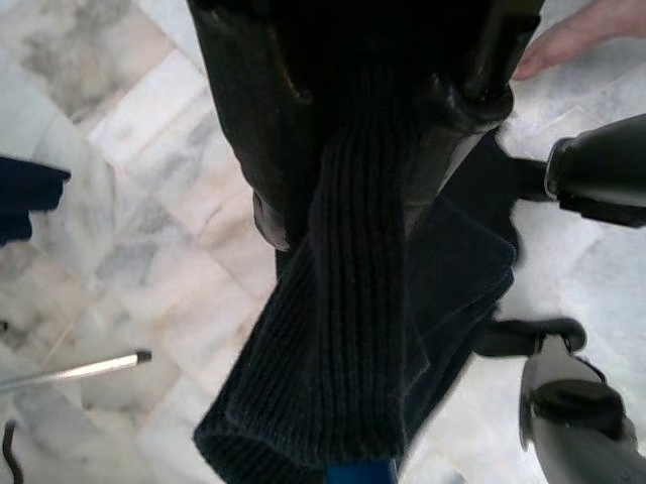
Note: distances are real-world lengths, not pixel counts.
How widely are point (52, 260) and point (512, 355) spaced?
40.99 inches

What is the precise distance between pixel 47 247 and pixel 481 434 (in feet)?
3.47

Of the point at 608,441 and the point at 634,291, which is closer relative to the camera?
the point at 608,441

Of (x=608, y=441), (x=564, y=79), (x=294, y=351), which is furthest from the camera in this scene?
(x=564, y=79)

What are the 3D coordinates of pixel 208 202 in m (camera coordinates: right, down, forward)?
(-0.238, -0.096, 0.847)

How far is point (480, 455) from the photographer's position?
741 mm

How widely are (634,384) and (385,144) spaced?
0.84 m

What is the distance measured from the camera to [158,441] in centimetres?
95.4

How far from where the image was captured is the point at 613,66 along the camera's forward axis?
0.63 metres

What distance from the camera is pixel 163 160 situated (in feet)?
2.84

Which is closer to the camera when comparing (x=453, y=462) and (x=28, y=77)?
(x=453, y=462)

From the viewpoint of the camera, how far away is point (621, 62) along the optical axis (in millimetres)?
628

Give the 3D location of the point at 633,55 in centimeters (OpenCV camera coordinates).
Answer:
(49.1, -30.1, 62.3)

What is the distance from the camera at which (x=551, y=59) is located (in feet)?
1.79

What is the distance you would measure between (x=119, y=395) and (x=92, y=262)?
330mm

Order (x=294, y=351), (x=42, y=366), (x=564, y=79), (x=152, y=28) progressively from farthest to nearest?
1. (x=42, y=366)
2. (x=152, y=28)
3. (x=564, y=79)
4. (x=294, y=351)

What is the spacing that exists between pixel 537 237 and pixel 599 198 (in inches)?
12.95

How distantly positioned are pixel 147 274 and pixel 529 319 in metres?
0.79

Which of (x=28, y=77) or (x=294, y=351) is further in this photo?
(x=28, y=77)

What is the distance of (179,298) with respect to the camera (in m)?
0.89

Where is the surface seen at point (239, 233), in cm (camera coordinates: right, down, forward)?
(-17.0, -3.0, 83.7)

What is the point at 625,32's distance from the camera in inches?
20.03

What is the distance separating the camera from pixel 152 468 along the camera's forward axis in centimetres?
96.9
